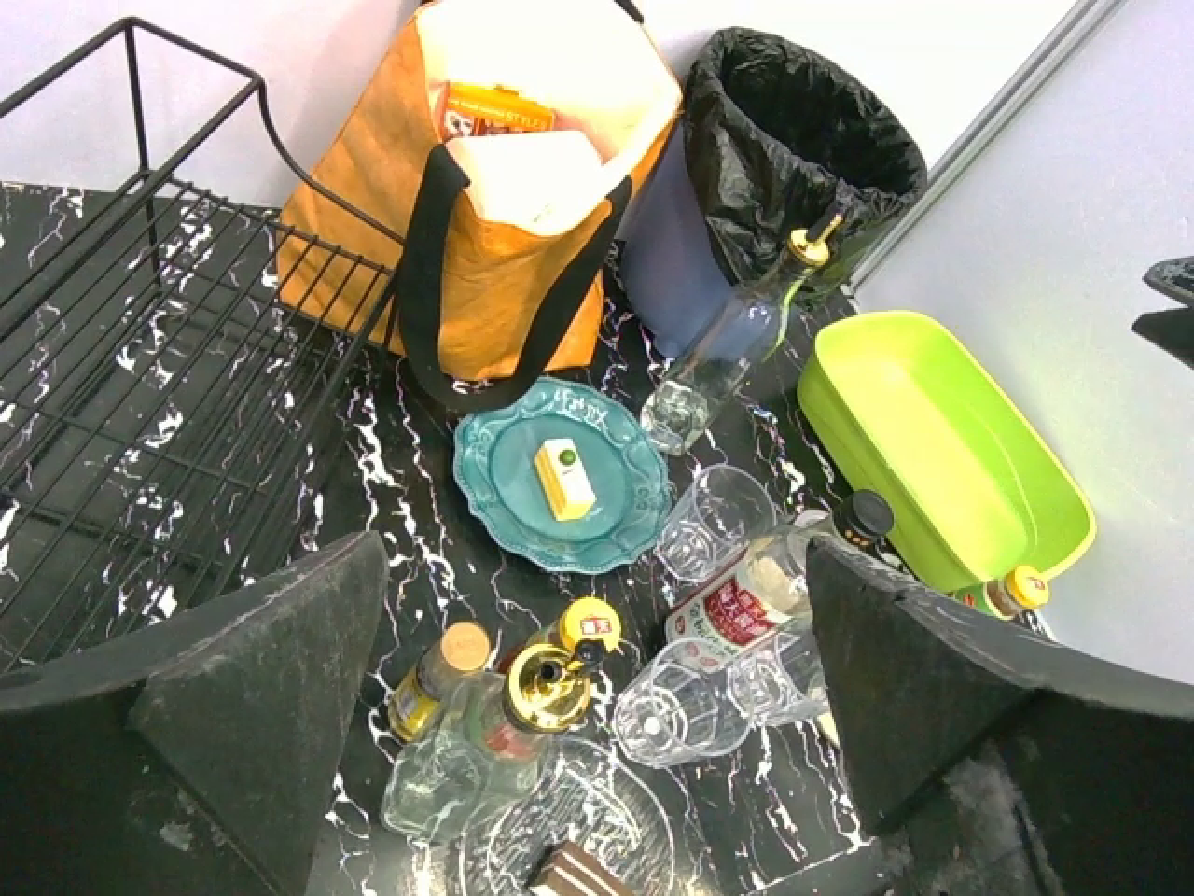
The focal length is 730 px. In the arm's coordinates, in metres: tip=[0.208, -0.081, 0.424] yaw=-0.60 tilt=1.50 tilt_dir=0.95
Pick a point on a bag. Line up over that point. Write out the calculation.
Bag: at (471, 297)
Spot straight below the gripper: (350, 837)
Error right in the image ≈ 0.000 m
Error up in the image ≈ 0.340 m
Image right, in the arm's axes = (cos(yaw), sin(yaw)) = (cos(-0.60), sin(-0.60)) = (0.825, -0.565)
Image up, in the arm's axes = (-sin(yaw), cos(yaw)) = (0.565, 0.825)
Move = error right * image right + error up * image up = 0.000 * (0.825, -0.565) + 0.340 * (0.565, 0.825) = (0.192, 0.281) m
Target = tip + move = (0.208, -0.081) + (0.192, 0.281) = (0.400, 0.200) m
Distance to move = sqrt(0.192^2 + 0.281^2) = 0.340 m
Lined up to begin with (within 0.02 m)? 0.340 >= 0.02, so no
